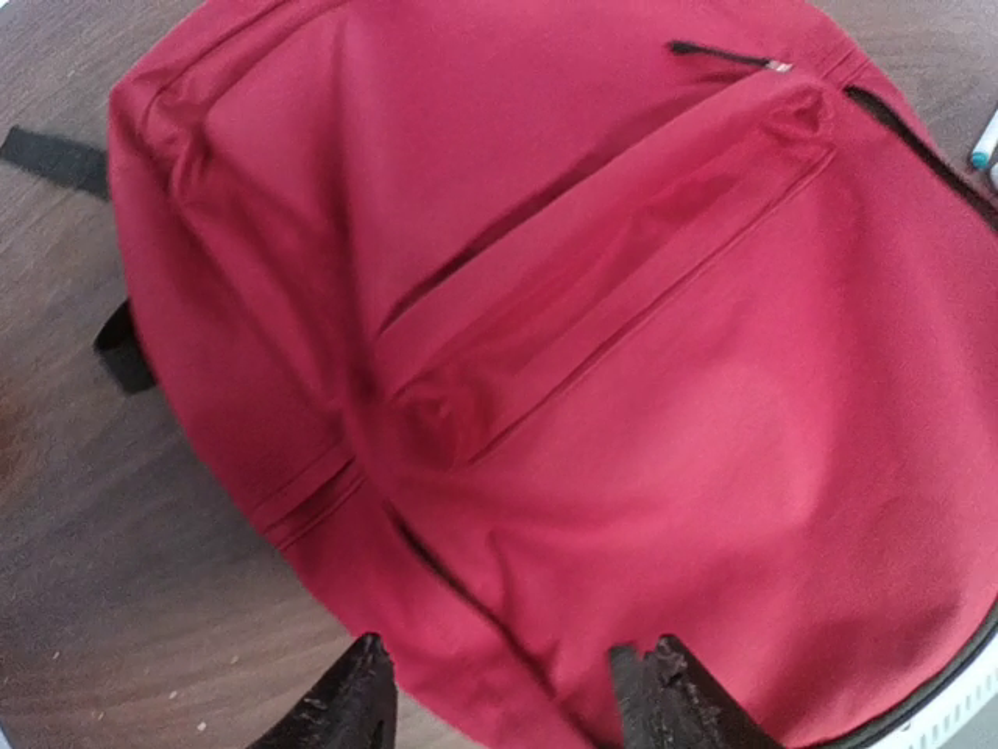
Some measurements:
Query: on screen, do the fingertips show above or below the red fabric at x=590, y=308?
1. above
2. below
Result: 2.
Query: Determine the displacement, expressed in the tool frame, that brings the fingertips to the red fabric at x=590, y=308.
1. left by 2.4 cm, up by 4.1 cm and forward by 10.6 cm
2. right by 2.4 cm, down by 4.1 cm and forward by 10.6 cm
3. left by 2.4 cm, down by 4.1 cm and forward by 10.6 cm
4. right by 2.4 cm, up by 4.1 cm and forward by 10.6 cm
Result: 4.
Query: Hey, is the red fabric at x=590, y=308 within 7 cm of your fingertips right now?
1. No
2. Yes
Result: 1.
